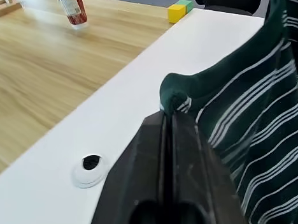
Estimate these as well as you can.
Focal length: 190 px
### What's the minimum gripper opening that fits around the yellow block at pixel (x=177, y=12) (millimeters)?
about 61 millimeters

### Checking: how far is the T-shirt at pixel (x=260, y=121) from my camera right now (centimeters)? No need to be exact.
about 13 centimeters

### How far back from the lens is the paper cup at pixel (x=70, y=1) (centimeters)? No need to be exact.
about 60 centimeters

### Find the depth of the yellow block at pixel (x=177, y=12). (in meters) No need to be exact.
about 0.64 meters

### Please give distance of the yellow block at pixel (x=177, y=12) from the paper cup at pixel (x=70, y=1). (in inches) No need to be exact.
about 13 inches

